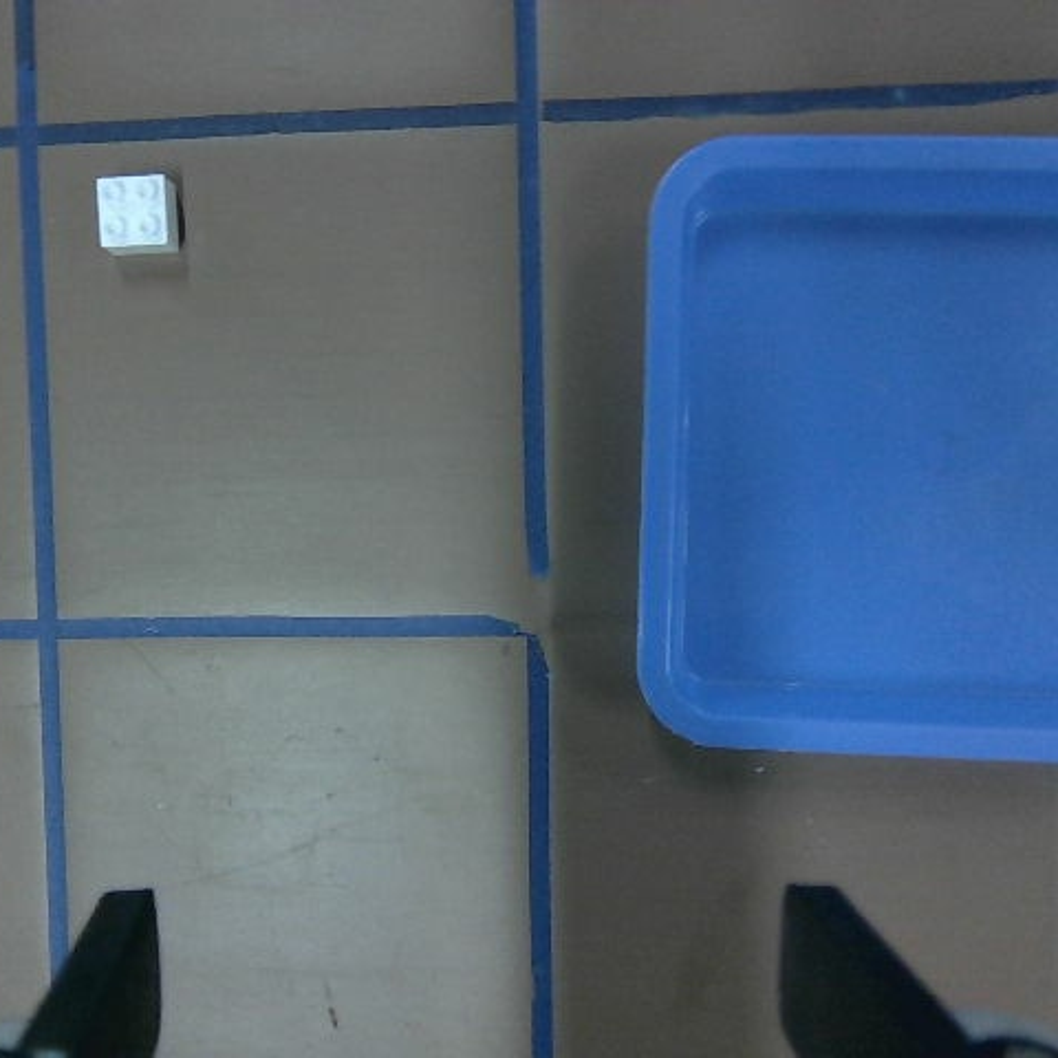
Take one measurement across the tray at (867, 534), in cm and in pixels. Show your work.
Real size ≈ 26.3 cm
Edges: (865, 751), (874, 137)
Size in pixels = sqrt((874 - 865)^2 + (751 - 137)^2) = 614 px
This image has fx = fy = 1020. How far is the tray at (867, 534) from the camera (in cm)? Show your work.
Distance from the camera = focal length * real size / size in pixels = 1020 * 26.3 / 614 = 43.7 cm
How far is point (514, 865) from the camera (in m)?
0.49
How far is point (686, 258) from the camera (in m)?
0.46
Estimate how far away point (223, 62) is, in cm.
48.4
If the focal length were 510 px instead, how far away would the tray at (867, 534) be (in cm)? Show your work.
Distance from the camera = focal length * real size / size in pixels = 510 * 26.3 / 614 = 21.8 cm
